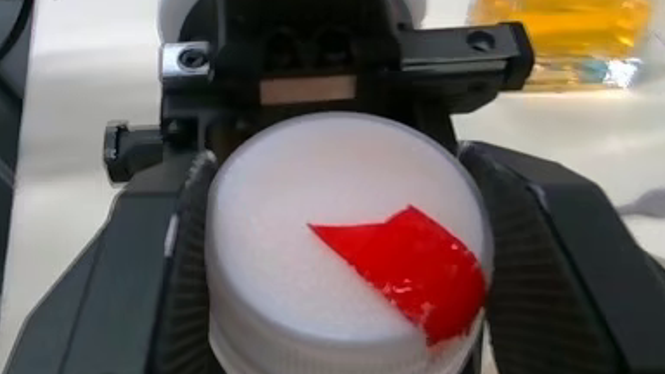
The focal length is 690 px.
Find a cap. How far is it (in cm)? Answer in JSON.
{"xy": [345, 248], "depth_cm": 8.1}
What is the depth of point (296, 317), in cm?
7.9
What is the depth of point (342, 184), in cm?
8.9
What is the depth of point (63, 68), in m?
0.397
